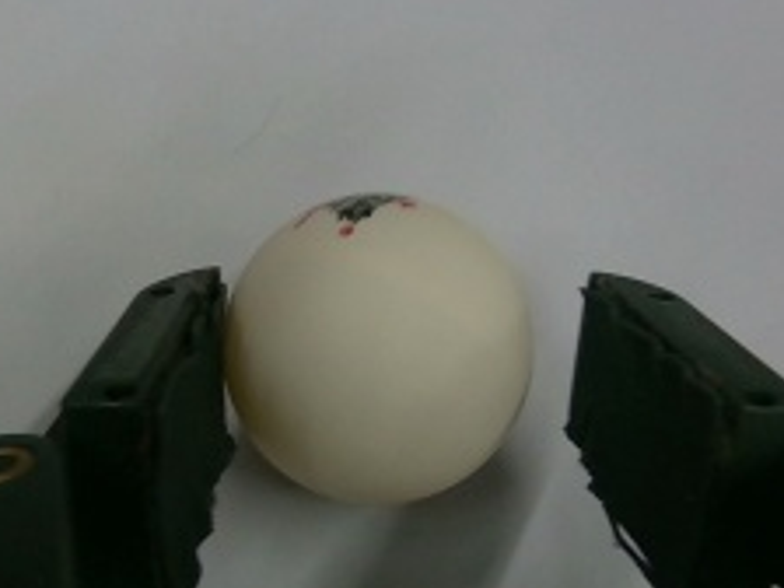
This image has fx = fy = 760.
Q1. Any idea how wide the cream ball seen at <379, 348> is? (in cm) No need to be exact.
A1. 3 cm

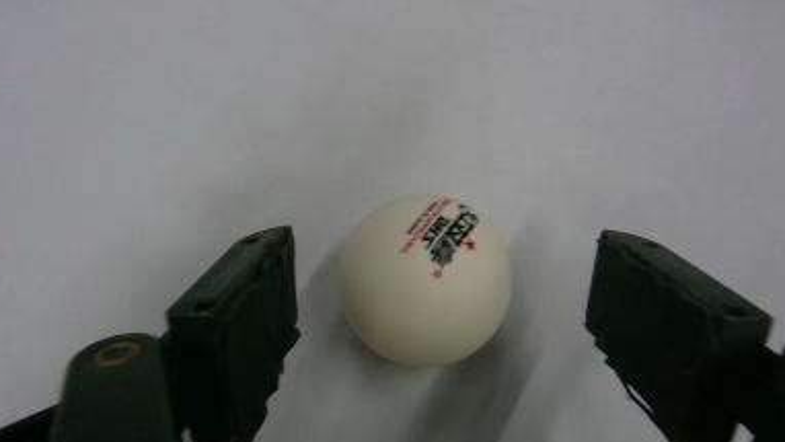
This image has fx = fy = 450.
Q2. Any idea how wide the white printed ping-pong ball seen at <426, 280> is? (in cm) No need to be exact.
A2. 4 cm

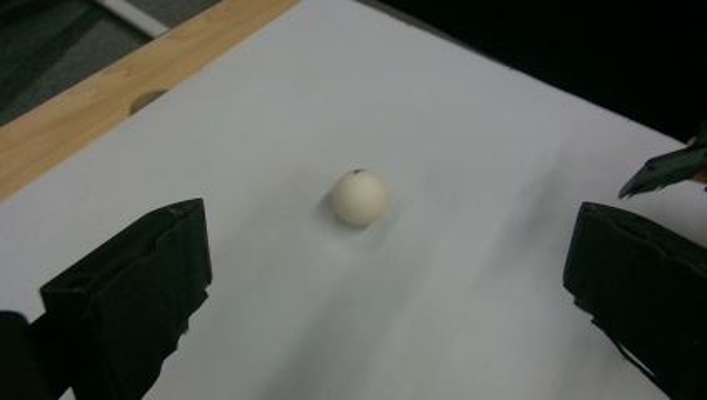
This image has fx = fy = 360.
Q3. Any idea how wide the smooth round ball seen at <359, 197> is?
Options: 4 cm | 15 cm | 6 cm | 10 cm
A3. 4 cm

